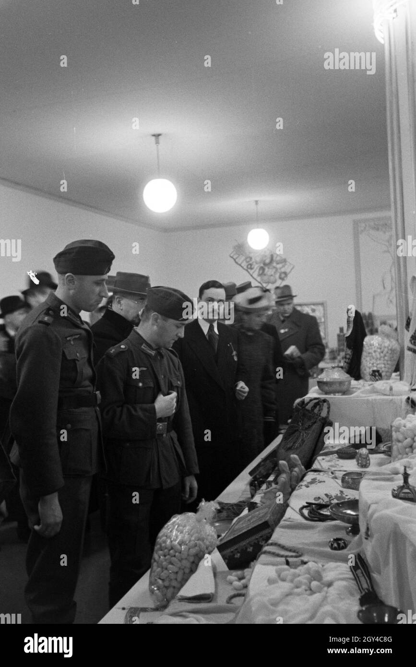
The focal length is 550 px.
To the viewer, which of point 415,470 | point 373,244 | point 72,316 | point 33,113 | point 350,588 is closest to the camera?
point 350,588

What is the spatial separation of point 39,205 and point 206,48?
3.41 feet

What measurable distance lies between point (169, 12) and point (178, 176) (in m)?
1.96

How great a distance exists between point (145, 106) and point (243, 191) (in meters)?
1.24

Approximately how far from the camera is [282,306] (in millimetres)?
3459

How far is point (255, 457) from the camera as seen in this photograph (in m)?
2.72

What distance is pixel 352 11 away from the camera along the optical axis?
1989mm

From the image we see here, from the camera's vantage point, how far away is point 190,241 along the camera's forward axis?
344cm

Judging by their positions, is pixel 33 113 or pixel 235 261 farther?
pixel 235 261

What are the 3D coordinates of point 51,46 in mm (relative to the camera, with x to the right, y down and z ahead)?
(-609, -1118, 2141)

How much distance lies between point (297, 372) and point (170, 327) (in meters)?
1.58

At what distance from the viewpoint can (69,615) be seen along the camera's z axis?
152 centimetres

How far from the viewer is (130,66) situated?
2332 millimetres

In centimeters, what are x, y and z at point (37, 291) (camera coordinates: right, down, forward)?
(-76, -19, 246)

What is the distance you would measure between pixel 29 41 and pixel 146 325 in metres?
1.22

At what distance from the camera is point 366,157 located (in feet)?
11.7

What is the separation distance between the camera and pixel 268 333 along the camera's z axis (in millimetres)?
2932

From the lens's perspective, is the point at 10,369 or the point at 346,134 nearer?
the point at 10,369

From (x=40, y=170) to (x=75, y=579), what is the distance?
256 cm

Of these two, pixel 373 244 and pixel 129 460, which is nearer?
pixel 129 460

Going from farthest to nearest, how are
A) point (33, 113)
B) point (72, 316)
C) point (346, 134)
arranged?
point (346, 134) > point (33, 113) > point (72, 316)

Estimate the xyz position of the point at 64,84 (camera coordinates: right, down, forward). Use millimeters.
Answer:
(-640, -1111, 2451)

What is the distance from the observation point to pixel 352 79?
2572 millimetres
